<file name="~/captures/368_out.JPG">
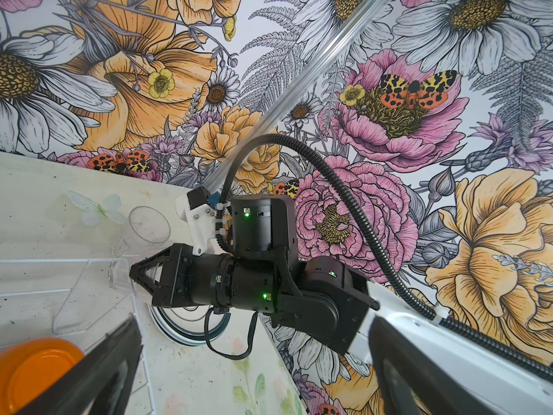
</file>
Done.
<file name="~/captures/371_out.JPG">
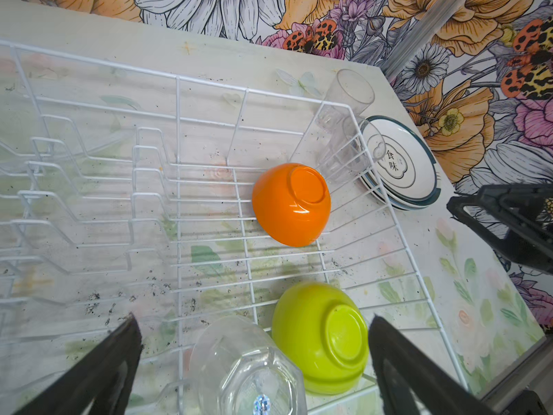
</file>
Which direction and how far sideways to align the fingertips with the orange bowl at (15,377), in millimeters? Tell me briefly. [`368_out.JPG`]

Around 226 mm left.

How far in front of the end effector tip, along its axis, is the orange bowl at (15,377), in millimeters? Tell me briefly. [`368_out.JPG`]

The orange bowl at (15,377) is 67 mm ahead.

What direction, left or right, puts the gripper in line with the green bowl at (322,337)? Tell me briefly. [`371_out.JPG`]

For the green bowl at (322,337), it's right.

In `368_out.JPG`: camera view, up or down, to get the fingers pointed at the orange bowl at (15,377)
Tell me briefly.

It's down.

